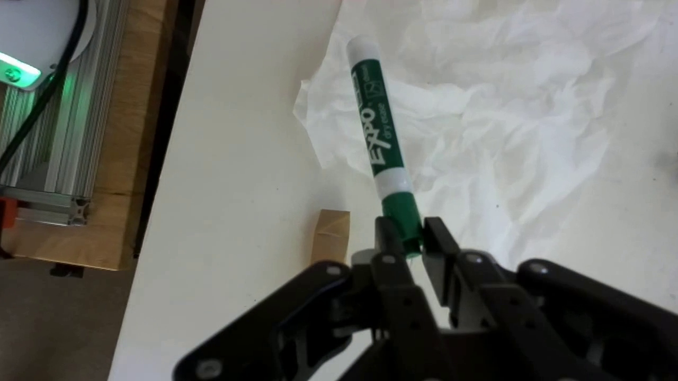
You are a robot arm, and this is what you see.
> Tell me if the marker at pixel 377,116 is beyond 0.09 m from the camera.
Yes.
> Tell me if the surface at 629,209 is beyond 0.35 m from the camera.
No.
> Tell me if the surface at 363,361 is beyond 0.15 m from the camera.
No.
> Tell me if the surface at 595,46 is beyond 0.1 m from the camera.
Yes.
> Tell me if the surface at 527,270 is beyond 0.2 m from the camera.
No.
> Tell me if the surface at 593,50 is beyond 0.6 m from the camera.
No.
